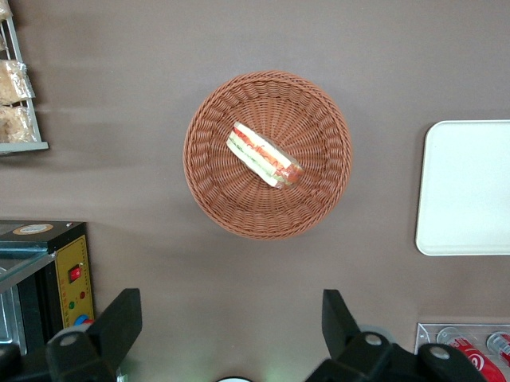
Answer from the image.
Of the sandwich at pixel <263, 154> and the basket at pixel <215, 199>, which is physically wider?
basket
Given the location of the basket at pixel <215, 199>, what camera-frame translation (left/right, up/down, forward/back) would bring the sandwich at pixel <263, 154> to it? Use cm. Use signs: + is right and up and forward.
(-8.7, -7.2, 8.8)
